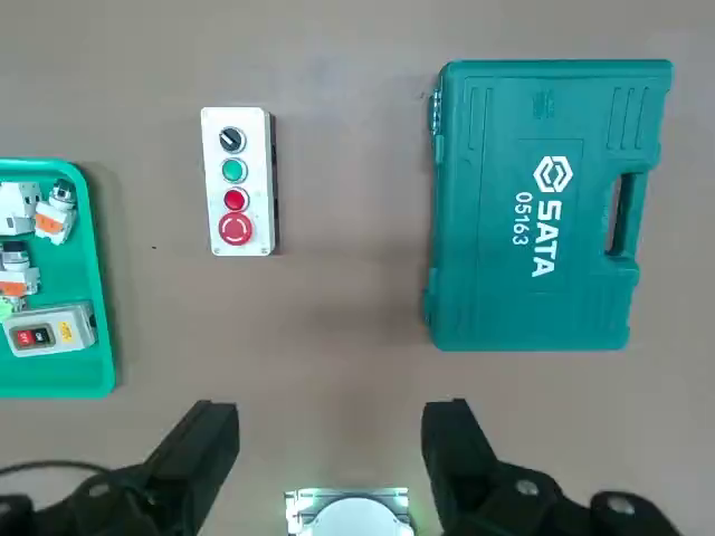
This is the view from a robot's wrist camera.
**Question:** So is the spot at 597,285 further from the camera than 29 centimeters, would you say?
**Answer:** yes

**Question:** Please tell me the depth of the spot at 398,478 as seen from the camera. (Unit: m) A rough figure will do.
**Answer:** about 0.69 meters

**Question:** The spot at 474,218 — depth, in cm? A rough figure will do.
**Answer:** about 50 centimeters

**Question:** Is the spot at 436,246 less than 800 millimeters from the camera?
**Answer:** yes

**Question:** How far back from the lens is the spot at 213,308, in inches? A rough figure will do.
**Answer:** about 24 inches

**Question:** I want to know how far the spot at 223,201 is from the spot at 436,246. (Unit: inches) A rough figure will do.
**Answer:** about 10 inches

